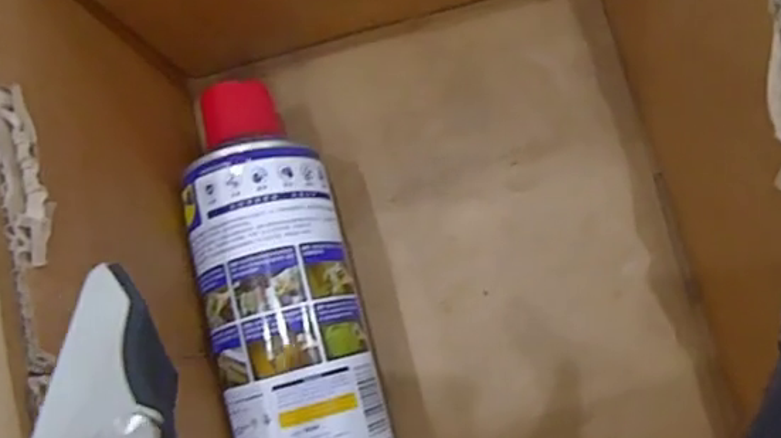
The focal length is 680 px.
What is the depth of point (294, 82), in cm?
35.1
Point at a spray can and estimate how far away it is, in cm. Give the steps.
Pixel: (275, 272)
Opposite edges: (206, 321), (356, 285)
Apparent size = √((356 − 206)² + (321 − 285)²) = 154 px
Actual size ≈ 6.2 cm
Distance from the camera = focal length × actual size ÷ apparent size = 680 × 6.2 ÷ 154 = 27.4 cm
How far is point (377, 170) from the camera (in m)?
0.343
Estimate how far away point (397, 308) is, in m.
0.334
